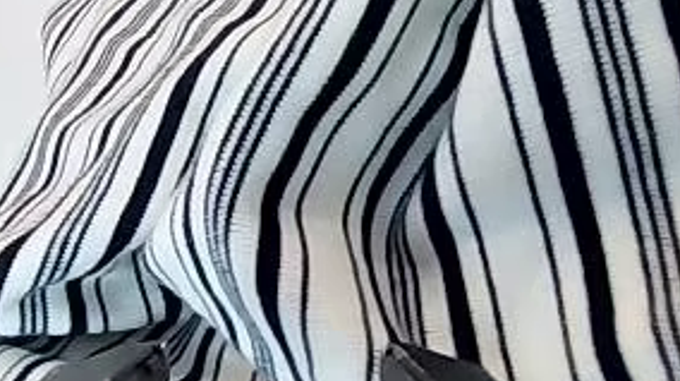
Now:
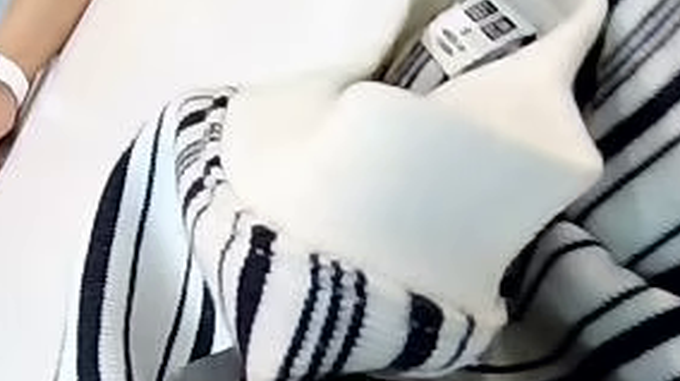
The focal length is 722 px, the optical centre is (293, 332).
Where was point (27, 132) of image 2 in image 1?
out of view
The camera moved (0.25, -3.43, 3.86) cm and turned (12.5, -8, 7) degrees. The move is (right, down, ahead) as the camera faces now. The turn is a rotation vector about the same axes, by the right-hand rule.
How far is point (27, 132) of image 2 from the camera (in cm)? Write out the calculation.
In image 1: out of view, so can't triangulate
Depth by eye ≈ 68.0 cm
